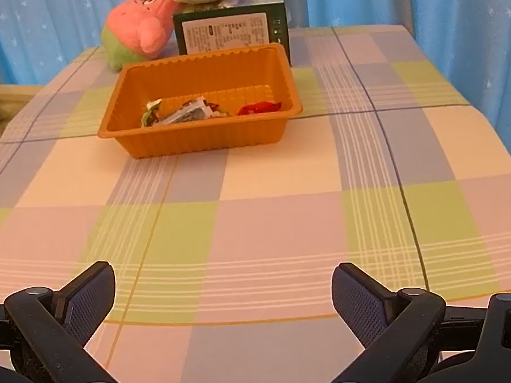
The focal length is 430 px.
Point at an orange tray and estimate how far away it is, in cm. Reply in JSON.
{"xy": [232, 78], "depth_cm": 70.9}
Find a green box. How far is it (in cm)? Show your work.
Location: (258, 14)
Edges: (174, 23), (289, 18)
Apparent size = sqrt((289 - 174)^2 + (23 - 18)^2) = 115 px
Physical size: about 20.5 cm
Depth = focal length * physical size / apparent size = 430 * 20.5 / 115 = 76.7 cm
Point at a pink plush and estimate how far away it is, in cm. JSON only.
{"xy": [139, 24], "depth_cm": 81.3}
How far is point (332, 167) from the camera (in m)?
0.531
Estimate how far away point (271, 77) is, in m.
0.697
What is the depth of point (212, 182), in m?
0.545
